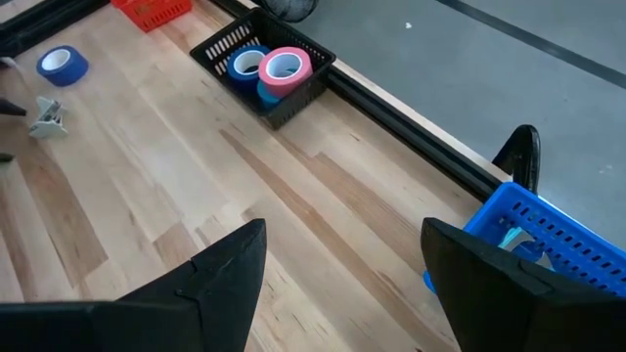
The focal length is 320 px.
Input: Should the camera pan right to bring the blue bin @ (588, 259) to the centre of the shot?
Output: yes
Input: A card covers exactly one half of the image, left or right. Which half must it be if the part of the blue bin @ (588, 259) is hidden?
Output: right
